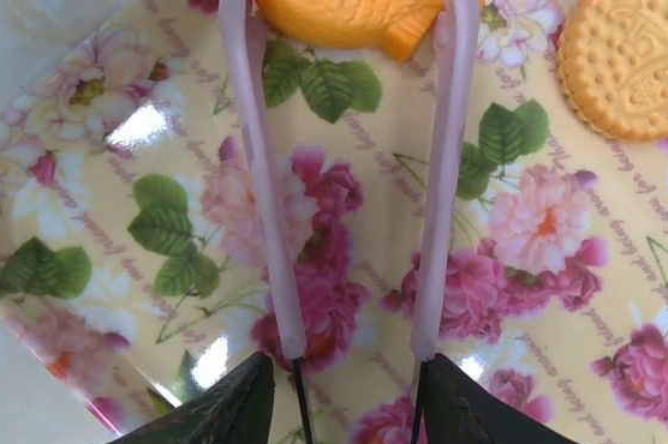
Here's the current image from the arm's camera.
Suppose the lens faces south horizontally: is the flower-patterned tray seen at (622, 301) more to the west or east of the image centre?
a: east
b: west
b: west

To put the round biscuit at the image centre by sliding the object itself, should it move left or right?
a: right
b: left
b: left

